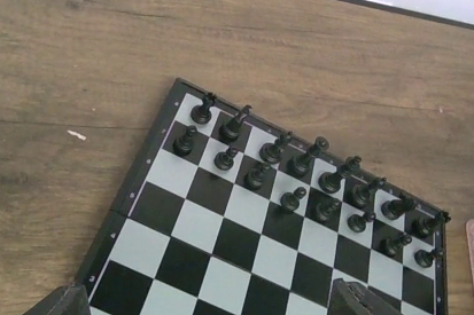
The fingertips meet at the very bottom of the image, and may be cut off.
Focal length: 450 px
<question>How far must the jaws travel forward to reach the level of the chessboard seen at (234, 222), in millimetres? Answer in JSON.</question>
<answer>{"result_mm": 209}</answer>
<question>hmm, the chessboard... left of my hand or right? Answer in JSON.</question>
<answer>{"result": "right"}</answer>
